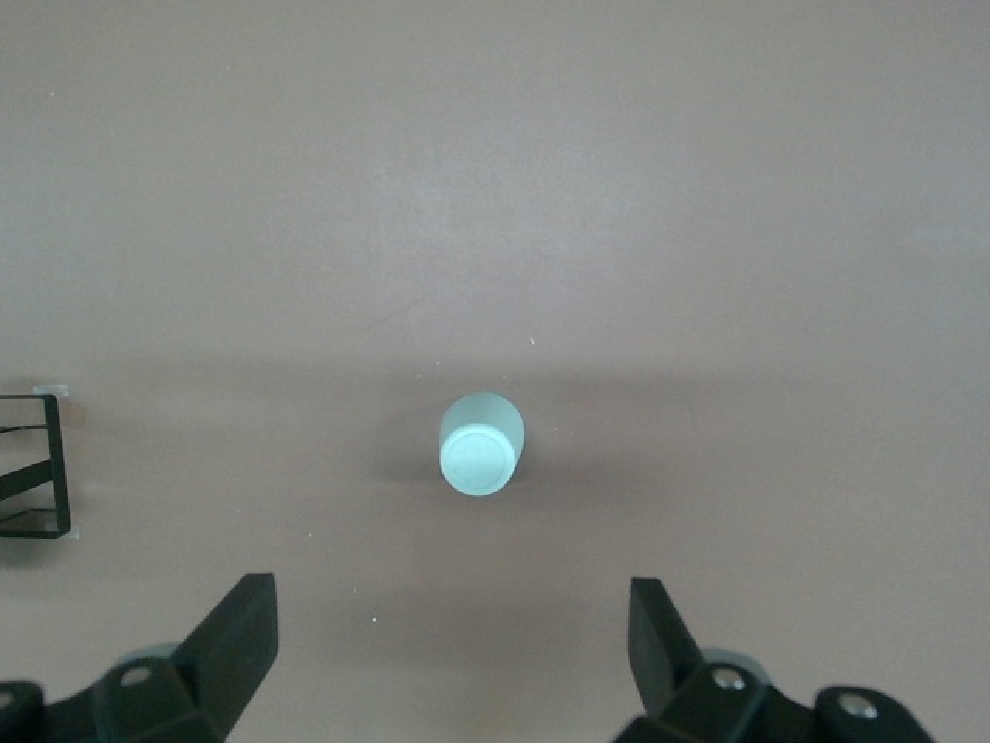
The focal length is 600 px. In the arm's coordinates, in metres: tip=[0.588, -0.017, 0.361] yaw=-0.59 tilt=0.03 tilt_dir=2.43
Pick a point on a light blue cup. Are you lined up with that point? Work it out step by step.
Light blue cup: at (483, 432)
Spot straight below the gripper: (493, 397)
Error right in the image ≈ -0.005 m
Error up in the image ≈ -0.016 m
Image right, in the arm's axes = (cos(yaw), sin(yaw)) = (cos(-0.59), sin(-0.59)) = (0.831, -0.556)
Image up, in the arm's axes = (-sin(yaw), cos(yaw)) = (0.556, 0.831)
Move = error right × image right + error up × image up = -0.005 × (0.831, -0.556) + (-0.016) × (0.556, 0.831) = (-0.013, -0.011) m
Target = tip + move = (0.588, -0.017) + (-0.013, -0.011) = (0.575, -0.028) m
Distance to move = √((-0.013)² + (-0.011)²) = 0.017 m
Lined up (within 0.02 m)? 0.017 < 0.02, so yes
